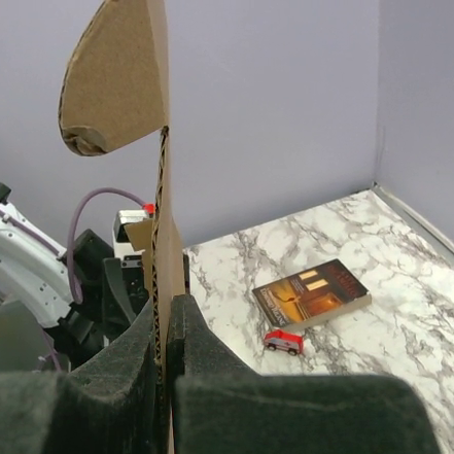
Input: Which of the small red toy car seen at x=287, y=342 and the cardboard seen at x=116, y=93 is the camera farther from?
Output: the small red toy car
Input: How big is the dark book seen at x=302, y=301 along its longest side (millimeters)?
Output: approx. 195 mm
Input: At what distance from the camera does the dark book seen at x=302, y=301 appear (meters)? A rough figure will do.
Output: approx. 0.79 m
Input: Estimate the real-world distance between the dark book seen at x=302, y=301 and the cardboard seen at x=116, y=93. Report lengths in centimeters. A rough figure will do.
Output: approx. 73 cm
